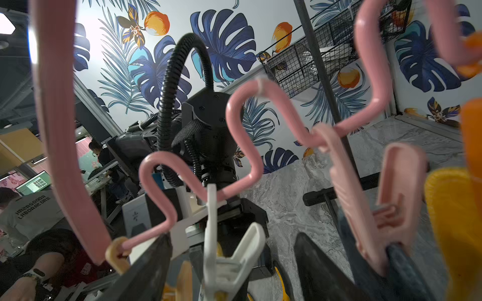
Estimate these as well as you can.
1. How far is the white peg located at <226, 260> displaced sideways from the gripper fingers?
My estimate is 0.004 meters to the left.
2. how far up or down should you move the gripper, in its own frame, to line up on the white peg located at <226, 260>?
I'd say 0.008 meters down.
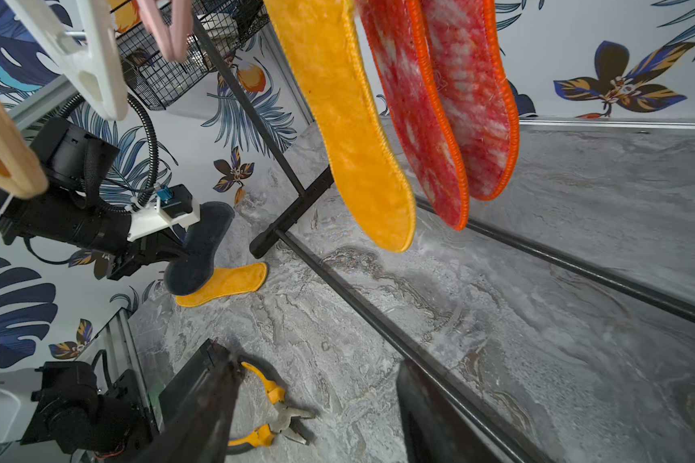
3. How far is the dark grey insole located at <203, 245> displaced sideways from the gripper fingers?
My estimate is 0.198 meters to the left.
